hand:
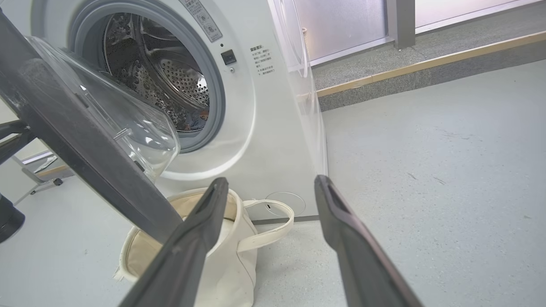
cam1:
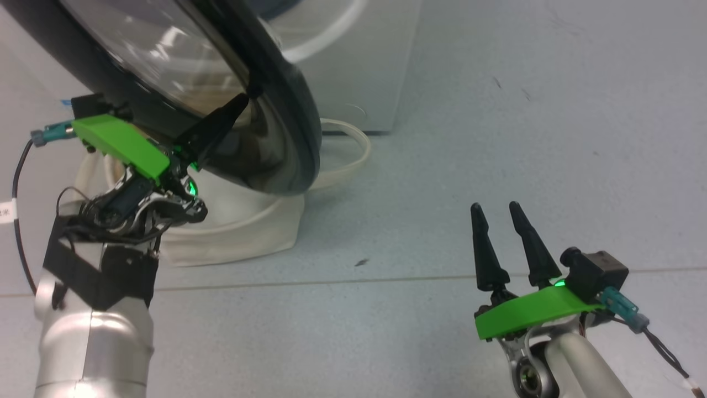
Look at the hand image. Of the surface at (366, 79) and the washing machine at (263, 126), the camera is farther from the surface at (366, 79).
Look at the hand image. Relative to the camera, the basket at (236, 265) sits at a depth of 43.7 cm.
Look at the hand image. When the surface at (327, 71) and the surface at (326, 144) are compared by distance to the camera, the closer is the surface at (326, 144).
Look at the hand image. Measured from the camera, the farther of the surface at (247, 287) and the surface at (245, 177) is the surface at (245, 177).
